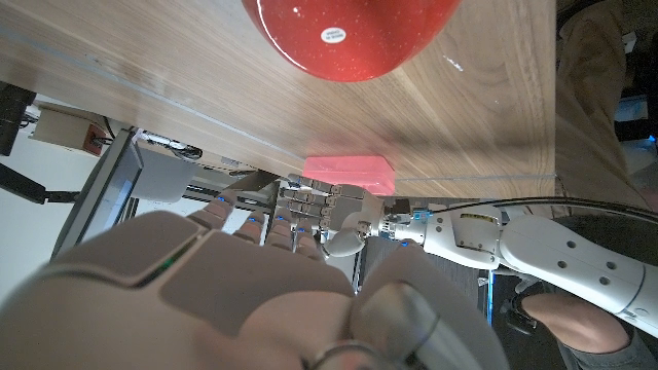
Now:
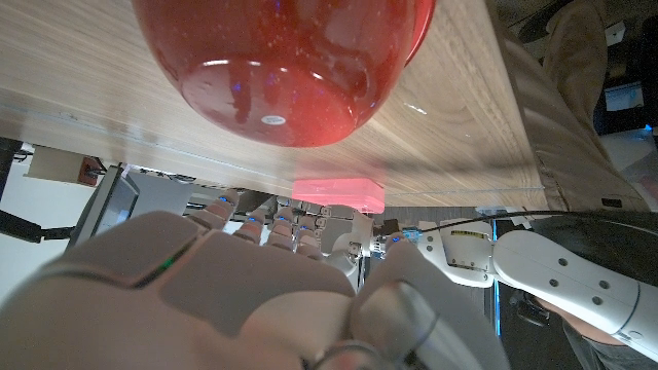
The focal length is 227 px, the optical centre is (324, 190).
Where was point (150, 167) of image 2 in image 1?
[160, 134]
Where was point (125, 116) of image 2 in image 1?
[152, 62]
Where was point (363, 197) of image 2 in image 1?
[374, 177]
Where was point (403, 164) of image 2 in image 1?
[422, 139]
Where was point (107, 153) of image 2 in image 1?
[119, 112]
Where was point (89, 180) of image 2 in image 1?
[94, 149]
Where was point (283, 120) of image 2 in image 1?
[343, 36]
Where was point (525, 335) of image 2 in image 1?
[516, 337]
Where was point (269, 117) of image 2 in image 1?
[331, 30]
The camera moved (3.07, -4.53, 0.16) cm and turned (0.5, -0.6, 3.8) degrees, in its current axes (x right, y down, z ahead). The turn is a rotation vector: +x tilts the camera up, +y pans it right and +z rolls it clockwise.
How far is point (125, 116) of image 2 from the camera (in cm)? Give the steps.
Match in image 1: (152, 62)
Lens distortion: small, but non-square pixels can throw off triangulation
Estimated depth ≈ 29.2 cm
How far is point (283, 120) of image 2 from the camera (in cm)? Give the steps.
Match in image 1: (343, 36)
Lens distortion: small, but non-square pixels can throw off triangulation
Estimated depth ≈ 13.2 cm
